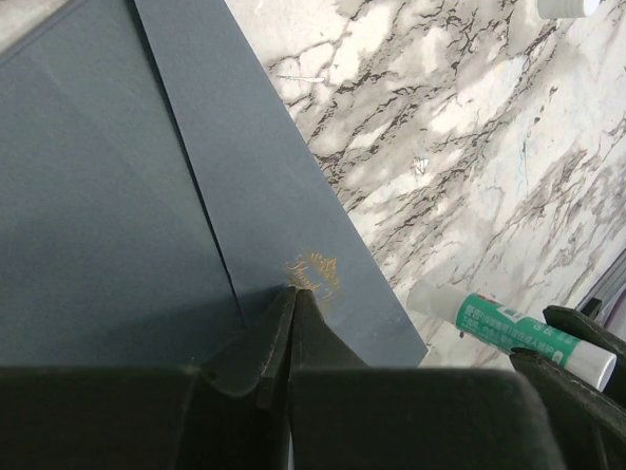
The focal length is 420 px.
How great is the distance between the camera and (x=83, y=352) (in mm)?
107

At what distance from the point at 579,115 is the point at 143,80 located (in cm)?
28.9

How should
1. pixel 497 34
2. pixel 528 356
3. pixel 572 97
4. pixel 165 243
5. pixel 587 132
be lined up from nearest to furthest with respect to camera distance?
pixel 165 243 → pixel 528 356 → pixel 497 34 → pixel 572 97 → pixel 587 132

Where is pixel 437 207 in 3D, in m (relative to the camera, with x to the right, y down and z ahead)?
(0.061, -0.013, 0.201)

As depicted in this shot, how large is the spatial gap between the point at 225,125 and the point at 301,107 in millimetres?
28

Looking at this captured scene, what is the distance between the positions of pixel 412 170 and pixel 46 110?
13.4cm

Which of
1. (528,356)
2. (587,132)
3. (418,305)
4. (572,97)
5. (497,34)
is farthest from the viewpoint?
(587,132)

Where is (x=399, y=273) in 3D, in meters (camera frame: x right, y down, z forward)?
(0.042, 0.018, 0.198)

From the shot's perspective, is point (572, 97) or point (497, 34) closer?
point (497, 34)

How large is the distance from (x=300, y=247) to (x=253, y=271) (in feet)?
0.066

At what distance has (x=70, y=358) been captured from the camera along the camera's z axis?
0.346 feet

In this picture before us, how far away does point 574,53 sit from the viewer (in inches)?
9.58

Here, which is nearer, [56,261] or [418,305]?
[56,261]

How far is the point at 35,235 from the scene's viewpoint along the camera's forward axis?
0.093m

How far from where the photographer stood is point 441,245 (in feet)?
0.708

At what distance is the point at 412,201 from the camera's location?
0.186 m

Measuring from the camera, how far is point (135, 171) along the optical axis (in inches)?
4.04

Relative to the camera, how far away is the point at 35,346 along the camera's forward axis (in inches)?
3.92

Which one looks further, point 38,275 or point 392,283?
point 392,283

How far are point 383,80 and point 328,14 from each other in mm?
33

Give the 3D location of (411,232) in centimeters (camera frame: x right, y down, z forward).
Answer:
(4.6, -0.1, 19.3)

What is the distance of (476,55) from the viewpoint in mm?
182

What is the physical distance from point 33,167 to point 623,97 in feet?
1.309
